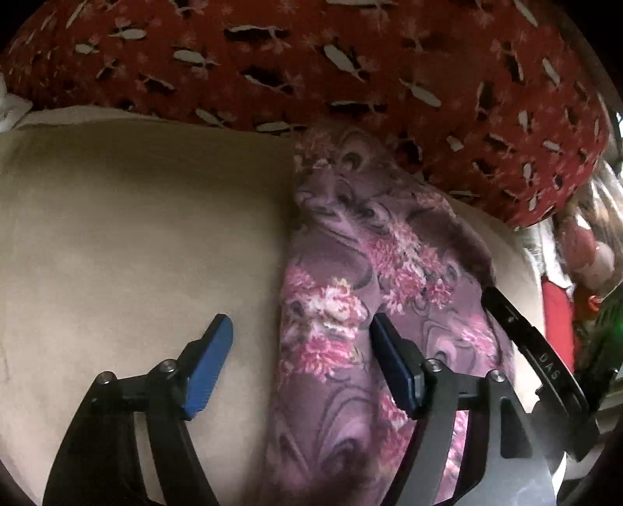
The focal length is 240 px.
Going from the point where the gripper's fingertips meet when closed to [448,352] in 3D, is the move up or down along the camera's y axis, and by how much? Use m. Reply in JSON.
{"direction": "down", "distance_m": 0.026}

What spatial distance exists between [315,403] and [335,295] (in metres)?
0.047

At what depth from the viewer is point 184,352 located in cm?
7.9

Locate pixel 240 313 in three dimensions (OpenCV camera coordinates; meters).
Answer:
(-0.033, 0.031, 0.119)

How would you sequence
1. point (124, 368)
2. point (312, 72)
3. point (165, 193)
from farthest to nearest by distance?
point (312, 72)
point (165, 193)
point (124, 368)

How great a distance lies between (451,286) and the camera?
0.463 ft

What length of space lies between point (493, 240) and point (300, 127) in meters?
0.264

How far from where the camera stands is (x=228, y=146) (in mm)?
157

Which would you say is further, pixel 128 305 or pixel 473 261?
pixel 473 261

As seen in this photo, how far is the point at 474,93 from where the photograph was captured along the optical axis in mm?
148

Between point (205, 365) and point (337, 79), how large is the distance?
0.240 meters

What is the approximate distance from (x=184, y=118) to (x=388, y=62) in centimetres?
23.6

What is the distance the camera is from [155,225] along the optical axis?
4.58 inches

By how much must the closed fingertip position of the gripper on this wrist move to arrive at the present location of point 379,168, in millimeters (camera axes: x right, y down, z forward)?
(48, -89, 8)

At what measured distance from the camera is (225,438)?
9.3 centimetres

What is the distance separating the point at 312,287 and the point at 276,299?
3.2cm

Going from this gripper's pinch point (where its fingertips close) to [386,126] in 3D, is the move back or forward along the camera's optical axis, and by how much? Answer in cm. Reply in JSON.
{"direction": "forward", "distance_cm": 8.8}

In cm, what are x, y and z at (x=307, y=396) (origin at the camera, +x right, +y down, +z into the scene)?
(0.1, 5.7, 8.3)

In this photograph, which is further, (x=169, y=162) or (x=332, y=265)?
(x=169, y=162)

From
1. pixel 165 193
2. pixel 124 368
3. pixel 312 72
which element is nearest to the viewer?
pixel 124 368

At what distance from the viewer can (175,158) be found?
0.461 ft

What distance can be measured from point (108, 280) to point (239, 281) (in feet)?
0.253

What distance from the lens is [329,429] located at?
2.98 inches

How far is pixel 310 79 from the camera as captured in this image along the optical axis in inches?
7.24

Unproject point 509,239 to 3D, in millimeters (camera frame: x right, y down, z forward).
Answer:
(282, -19, 238)

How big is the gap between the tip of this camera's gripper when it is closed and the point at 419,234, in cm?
8.9

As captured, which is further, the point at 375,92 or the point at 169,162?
the point at 375,92
